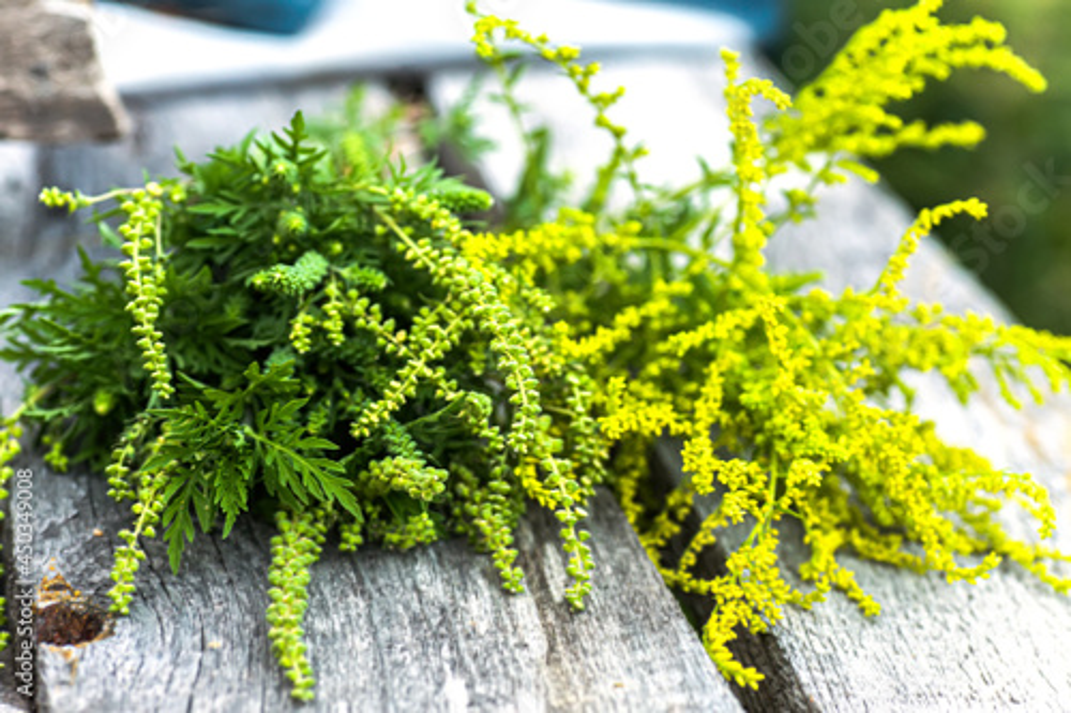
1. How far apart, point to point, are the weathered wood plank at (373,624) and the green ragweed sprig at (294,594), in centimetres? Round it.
2 centimeters
